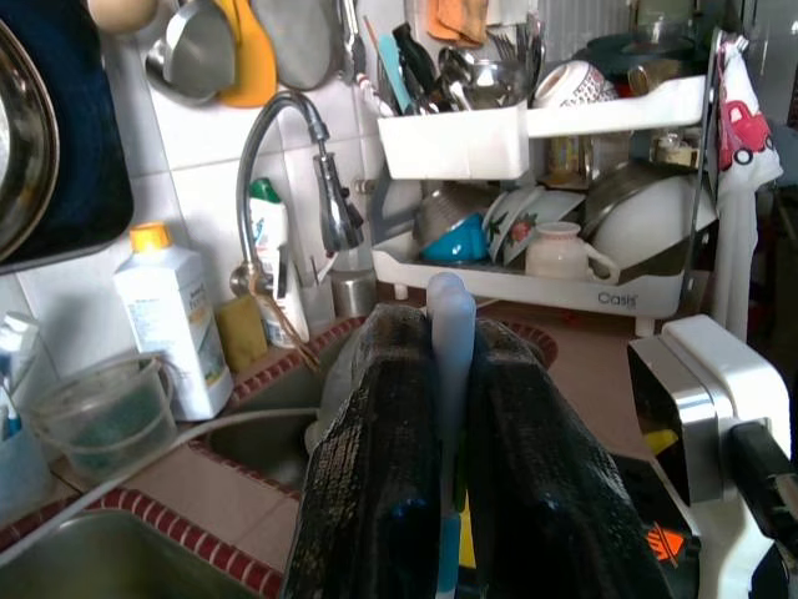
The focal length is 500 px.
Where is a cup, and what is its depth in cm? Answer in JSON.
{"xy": [557, 255], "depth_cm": 70.1}
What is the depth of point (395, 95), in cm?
69.6
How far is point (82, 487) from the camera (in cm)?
48.4
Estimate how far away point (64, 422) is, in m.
0.45
